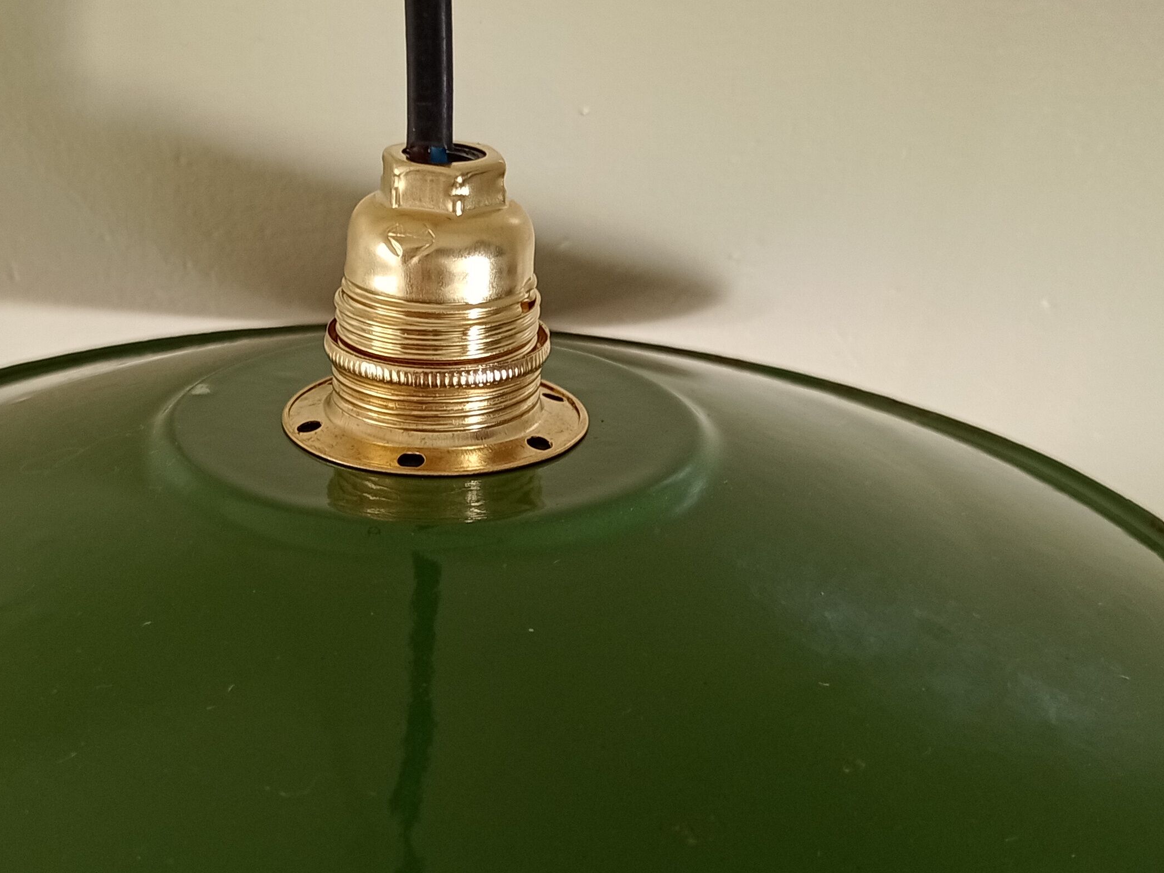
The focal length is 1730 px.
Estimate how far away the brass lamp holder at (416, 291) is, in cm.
23.7
